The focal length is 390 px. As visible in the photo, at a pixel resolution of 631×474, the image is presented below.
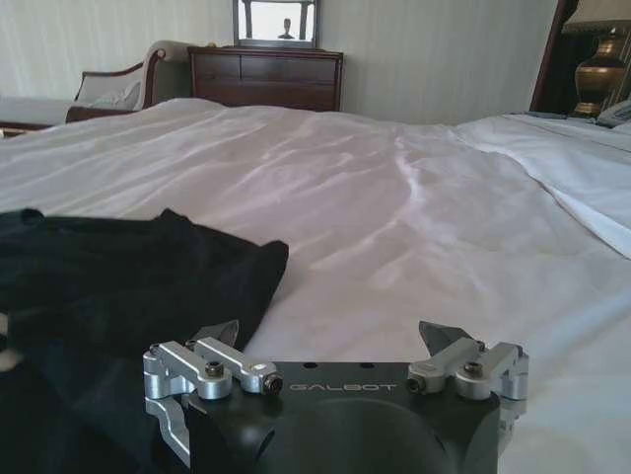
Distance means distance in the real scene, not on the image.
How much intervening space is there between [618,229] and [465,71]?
2968 mm

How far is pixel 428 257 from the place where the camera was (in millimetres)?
412

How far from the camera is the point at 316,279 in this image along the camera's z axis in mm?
365

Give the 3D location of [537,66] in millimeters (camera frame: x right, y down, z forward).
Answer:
(1734, -1326, 2902)

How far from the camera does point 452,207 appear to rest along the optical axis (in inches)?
21.17

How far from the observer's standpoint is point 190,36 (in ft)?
10.101

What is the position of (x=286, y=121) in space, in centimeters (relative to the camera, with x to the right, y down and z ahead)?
(-7.3, -36.0, 116.9)

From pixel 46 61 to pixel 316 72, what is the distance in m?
2.397

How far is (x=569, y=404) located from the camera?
0.238 metres

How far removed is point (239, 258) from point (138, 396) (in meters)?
0.175

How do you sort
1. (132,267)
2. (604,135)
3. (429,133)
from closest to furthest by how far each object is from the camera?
(132,267)
(604,135)
(429,133)

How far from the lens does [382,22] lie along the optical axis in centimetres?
290.7

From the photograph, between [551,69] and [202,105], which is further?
[551,69]

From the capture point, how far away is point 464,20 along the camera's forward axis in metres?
2.839

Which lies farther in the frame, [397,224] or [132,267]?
[397,224]

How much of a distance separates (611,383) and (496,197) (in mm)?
368

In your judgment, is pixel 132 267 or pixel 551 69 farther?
pixel 551 69

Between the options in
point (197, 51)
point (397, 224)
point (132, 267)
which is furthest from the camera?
point (197, 51)

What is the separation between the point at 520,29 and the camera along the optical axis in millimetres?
2820

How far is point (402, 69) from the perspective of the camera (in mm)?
3023

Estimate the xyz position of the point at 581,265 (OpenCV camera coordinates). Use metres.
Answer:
(0.273, 0.025, 0.384)

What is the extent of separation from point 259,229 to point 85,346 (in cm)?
23.2

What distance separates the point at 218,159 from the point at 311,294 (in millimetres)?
450
